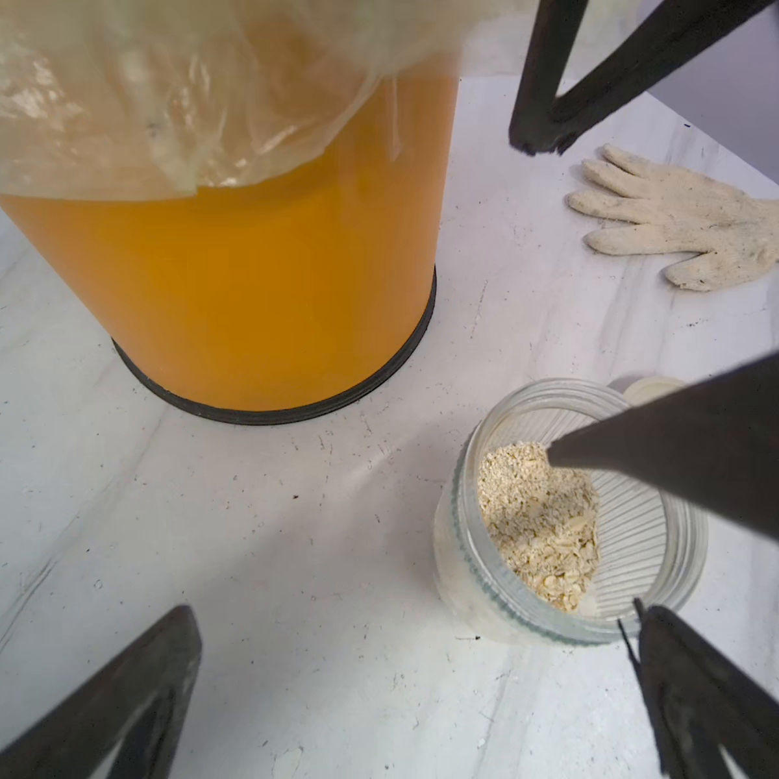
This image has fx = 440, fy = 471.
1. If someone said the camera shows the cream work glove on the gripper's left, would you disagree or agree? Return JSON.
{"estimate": "disagree"}
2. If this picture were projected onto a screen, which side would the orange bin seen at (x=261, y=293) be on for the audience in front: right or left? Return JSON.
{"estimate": "left"}
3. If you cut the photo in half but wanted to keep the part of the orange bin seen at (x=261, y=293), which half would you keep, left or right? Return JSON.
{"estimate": "left"}
